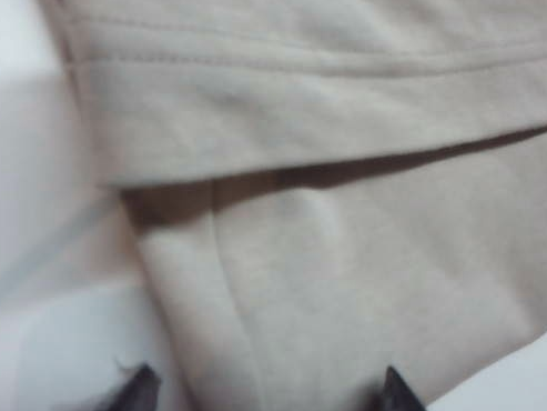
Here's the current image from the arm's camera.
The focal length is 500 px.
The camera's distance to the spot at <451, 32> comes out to 13 centimetres.
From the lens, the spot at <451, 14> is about 13 centimetres away.
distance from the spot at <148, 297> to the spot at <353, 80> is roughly 7 centimetres
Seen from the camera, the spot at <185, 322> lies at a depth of 10 centimetres.
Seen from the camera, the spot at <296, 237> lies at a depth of 11 centimetres.
